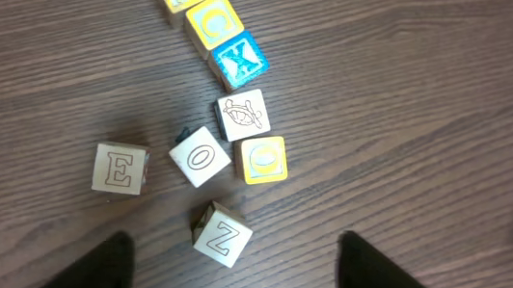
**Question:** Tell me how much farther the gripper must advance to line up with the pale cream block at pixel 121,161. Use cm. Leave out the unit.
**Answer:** 10.0

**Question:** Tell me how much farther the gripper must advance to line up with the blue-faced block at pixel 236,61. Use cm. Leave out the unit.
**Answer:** 13.6

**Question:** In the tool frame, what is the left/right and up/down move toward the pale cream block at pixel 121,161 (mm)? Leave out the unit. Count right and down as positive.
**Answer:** -68, 28

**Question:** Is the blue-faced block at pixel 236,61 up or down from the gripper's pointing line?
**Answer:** up

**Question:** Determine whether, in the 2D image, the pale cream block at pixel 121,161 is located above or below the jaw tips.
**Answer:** above

